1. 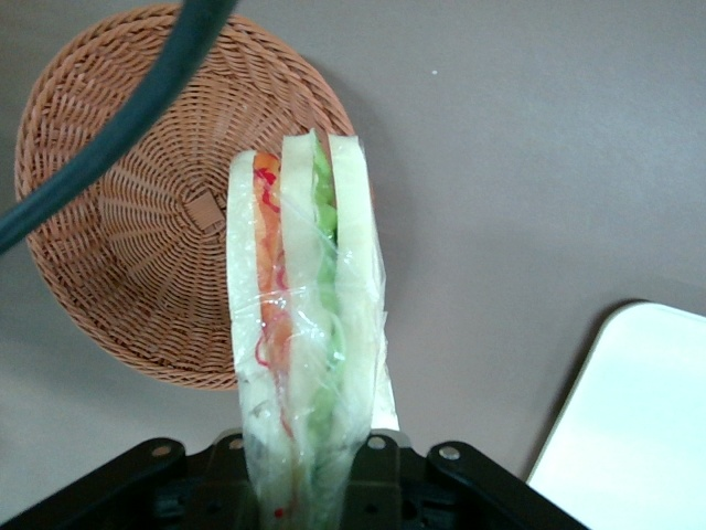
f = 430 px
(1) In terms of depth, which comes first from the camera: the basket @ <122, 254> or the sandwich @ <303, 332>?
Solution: The sandwich
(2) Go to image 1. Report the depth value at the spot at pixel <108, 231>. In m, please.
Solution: 0.389 meters
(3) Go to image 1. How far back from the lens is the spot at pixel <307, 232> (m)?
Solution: 0.133 meters
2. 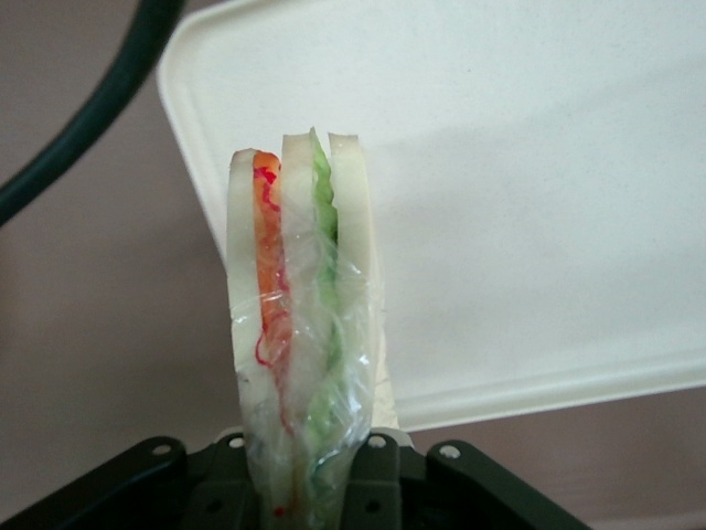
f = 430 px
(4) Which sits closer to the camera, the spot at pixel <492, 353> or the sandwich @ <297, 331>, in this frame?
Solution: The sandwich @ <297, 331>
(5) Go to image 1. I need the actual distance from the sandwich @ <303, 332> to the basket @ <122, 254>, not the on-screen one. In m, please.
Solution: 0.337 meters
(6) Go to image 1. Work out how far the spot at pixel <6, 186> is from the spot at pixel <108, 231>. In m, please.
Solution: 0.118 meters
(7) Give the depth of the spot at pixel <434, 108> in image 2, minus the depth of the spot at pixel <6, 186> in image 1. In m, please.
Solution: -0.180 meters
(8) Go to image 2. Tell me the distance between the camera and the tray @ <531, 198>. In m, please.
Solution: 0.238 meters
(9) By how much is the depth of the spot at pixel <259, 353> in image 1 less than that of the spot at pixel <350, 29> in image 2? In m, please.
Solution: 0.093 meters
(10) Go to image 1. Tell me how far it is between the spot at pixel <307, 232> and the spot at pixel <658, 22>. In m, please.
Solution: 0.317 meters
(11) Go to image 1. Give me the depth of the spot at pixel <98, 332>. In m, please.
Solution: 0.368 meters
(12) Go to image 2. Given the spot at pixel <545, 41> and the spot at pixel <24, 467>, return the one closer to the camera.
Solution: The spot at pixel <545, 41>
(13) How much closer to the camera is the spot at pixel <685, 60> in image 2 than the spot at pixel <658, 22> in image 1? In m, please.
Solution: 0.084 meters
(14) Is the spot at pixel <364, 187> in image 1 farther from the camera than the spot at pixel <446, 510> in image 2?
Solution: Yes
